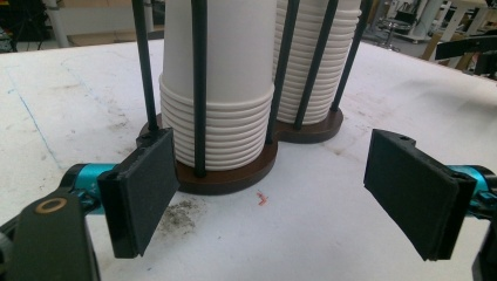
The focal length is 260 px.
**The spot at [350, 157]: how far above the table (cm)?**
0.0

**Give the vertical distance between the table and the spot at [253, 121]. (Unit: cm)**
4.6

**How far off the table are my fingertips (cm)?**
5.8

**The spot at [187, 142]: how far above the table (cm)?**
3.1

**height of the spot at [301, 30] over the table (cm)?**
9.2

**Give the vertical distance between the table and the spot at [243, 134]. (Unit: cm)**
3.9

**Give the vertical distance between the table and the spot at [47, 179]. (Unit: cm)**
0.0

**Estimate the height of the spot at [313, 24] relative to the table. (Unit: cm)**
9.8

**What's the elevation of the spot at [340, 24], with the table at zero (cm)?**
10.0

